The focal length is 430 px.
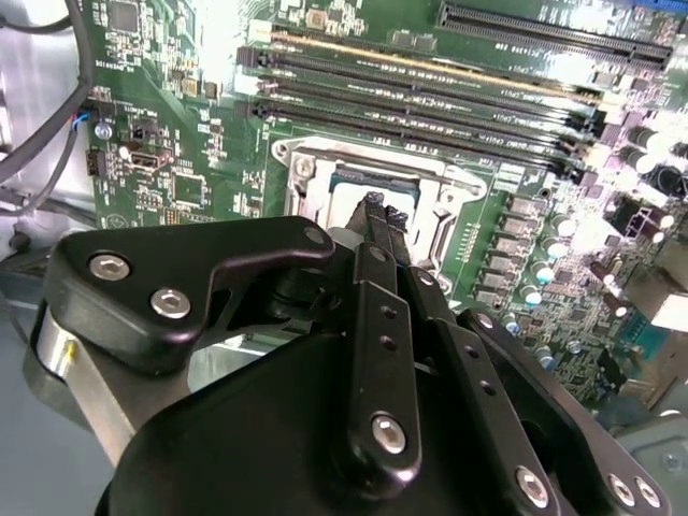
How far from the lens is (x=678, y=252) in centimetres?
19.6

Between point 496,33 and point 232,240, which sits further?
point 496,33

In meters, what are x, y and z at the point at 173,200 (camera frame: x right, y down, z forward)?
(-0.087, -0.029, 0.219)

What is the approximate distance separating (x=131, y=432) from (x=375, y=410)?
0.036 m

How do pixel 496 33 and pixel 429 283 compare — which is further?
pixel 496 33

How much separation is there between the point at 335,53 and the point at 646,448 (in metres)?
0.224

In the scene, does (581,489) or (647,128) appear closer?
(581,489)

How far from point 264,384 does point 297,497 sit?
0.020 m

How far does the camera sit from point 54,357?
0.074 m

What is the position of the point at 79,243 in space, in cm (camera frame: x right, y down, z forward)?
(-4.6, -0.2, 7.3)

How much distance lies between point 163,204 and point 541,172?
18.6 cm

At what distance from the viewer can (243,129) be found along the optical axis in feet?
0.653

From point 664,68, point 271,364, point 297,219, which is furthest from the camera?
point 664,68

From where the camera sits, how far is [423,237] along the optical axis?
0.686 feet

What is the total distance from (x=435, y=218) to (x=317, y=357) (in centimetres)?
13.8

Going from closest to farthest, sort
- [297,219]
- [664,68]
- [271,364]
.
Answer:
1. [271,364]
2. [297,219]
3. [664,68]

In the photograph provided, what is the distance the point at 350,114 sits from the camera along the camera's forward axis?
18.9 cm

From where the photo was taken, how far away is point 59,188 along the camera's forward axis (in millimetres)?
238

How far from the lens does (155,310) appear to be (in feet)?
0.226

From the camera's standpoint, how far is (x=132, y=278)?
7.2 cm

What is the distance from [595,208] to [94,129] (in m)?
0.244

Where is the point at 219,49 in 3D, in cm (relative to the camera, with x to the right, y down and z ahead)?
(-5.3, -8.9, 18.4)

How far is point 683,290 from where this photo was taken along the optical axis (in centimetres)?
18.8
